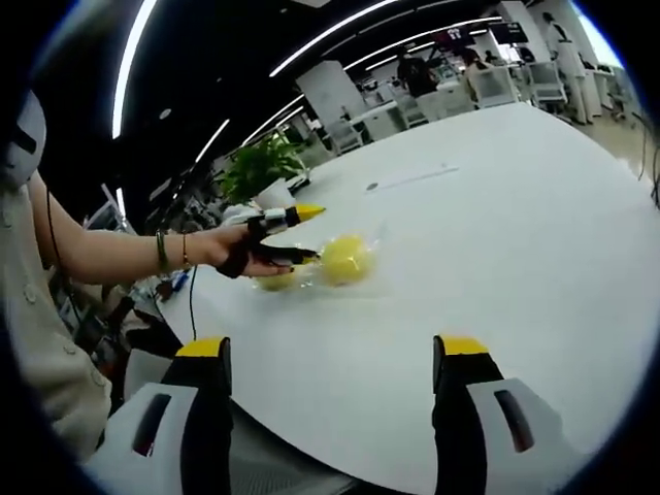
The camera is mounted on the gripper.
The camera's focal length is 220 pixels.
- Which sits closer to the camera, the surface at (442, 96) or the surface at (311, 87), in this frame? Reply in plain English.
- Pretty sure it's the surface at (442, 96).
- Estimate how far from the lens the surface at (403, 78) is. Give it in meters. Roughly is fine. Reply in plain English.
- Maybe 2.1 metres.
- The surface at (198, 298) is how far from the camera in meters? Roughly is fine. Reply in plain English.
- Roughly 0.7 metres.
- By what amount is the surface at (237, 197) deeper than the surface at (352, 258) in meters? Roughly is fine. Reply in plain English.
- Roughly 0.5 metres farther from the camera.
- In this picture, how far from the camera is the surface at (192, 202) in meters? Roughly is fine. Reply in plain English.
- I'd say 5.1 metres.
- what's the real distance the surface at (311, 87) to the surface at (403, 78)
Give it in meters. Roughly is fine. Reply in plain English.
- My estimate is 3.4 metres.
